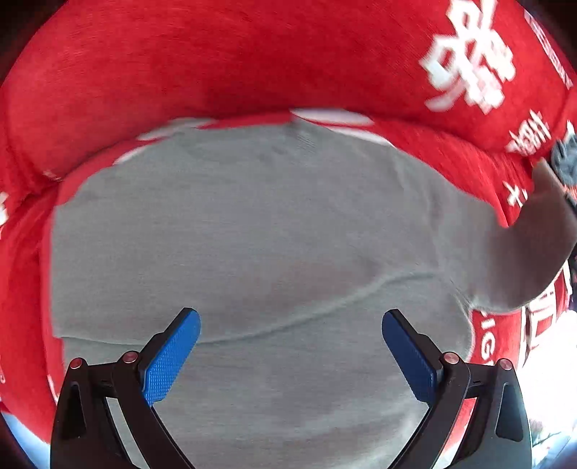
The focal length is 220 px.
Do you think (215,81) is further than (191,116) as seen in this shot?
No

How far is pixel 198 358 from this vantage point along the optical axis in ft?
0.452

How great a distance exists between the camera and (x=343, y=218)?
179 millimetres

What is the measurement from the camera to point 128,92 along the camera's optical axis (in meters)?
0.132

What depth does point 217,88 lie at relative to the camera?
0.169 metres

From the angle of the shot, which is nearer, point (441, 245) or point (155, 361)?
point (155, 361)

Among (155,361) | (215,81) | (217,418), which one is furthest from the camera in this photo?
(215,81)

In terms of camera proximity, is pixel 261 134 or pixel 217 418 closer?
pixel 217 418

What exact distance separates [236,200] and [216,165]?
0.048 metres

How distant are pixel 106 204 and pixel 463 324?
15.04 inches

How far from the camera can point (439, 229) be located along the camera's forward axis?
19.3cm

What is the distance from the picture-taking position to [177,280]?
0.498 ft

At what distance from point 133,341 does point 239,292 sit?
0.100 metres

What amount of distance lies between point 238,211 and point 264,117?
140 mm

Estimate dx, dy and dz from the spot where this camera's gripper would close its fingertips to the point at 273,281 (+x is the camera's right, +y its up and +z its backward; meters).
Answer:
(-0.011, 0.009, -0.026)

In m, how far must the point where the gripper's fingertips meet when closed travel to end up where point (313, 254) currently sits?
0.048

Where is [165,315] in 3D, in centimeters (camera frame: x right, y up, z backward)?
(-9.2, -5.3, -14.1)

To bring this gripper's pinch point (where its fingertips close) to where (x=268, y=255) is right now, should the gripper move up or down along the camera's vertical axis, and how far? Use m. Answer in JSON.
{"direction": "up", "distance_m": 0.027}

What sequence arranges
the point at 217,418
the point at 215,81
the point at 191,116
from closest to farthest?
the point at 217,418 → the point at 215,81 → the point at 191,116

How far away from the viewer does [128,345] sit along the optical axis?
131 mm

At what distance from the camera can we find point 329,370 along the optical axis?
146mm

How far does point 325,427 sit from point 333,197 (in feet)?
0.630

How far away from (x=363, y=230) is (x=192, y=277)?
14.1cm

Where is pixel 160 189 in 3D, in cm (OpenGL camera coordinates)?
(-12.0, 5.2, -17.7)

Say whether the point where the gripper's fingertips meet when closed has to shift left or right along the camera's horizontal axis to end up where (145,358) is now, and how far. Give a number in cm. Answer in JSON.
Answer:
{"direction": "left", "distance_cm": 5.3}

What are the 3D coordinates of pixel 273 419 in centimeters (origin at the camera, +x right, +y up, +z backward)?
(-1.2, -13.0, -12.9)

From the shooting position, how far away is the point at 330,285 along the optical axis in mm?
160
